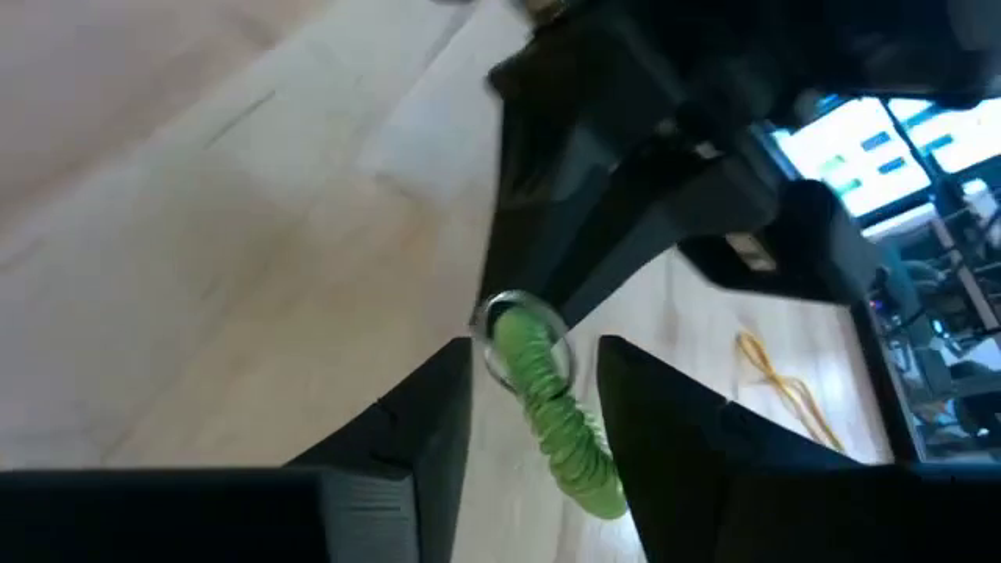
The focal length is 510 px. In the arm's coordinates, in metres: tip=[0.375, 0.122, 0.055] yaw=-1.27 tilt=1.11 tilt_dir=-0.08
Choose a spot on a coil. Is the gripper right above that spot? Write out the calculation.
Coil: at (559, 415)
Spot straight below the gripper: (393, 449)
Error right in the image ≈ -0.002 m
Error up in the image ≈ -0.013 m, after correcting for the viewing angle (in raw pixels, the point is above the landing spot)
Image right, in the arm's axes = (cos(yaw), sin(yaw)) = (cos(-1.27), sin(-1.27)) = (0.296, -0.955)
Image up, in the arm's axes = (-sin(yaw), cos(yaw)) = (0.955, 0.296)
Move = error right × image right + error up × image up = -0.002 × (0.296, -0.955) + (-0.013) × (0.955, 0.296) = (-0.013, -0.002) m
Target = tip + move = (0.375, 0.122) + (-0.013, -0.002) = (0.362, 0.120) m
Length of the move = √((-0.013)² + (-0.002)²) = 0.013 m
Lined up (within 0.02 m)? 0.013 < 0.02, so yes
